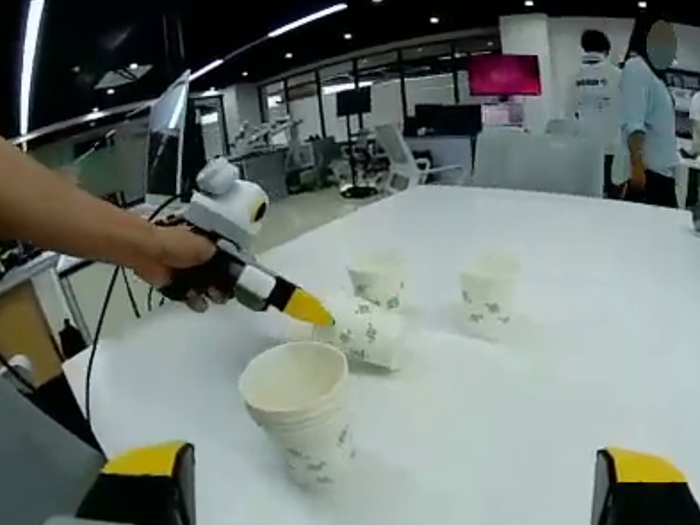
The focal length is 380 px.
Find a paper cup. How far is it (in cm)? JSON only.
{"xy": [490, 276], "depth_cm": 39.0}
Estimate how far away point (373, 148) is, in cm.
529.5
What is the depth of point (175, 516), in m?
0.063
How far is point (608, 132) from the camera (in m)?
1.957
